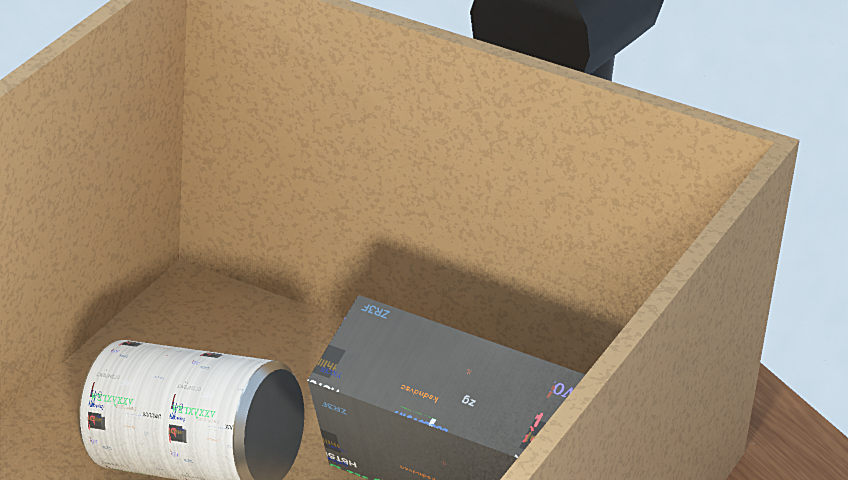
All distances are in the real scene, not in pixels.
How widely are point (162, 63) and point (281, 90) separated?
0.074 m

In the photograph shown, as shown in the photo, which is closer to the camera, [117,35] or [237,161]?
[117,35]

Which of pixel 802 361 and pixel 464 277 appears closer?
pixel 464 277

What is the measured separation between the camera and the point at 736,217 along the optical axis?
4.661 ft

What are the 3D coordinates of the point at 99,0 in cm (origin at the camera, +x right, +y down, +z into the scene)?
(-47.5, -35.0, 392.9)

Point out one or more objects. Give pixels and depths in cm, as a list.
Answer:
- box (428, 398): 148.1 cm

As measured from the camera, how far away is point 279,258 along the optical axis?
1.697 metres

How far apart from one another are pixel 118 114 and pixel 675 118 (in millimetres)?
335

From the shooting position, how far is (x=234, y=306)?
5.567 ft

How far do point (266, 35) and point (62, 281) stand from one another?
192 mm

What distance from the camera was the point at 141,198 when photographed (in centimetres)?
166.1

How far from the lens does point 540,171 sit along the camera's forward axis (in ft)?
5.157

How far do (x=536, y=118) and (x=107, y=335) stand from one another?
309 millimetres

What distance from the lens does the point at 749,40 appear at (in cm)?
397.7

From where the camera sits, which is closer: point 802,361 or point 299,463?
point 299,463

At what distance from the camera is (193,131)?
168.0cm

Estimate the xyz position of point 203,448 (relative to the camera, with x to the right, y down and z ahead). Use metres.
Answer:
(-0.121, 0.115, 1.475)

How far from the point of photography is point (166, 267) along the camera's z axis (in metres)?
1.724
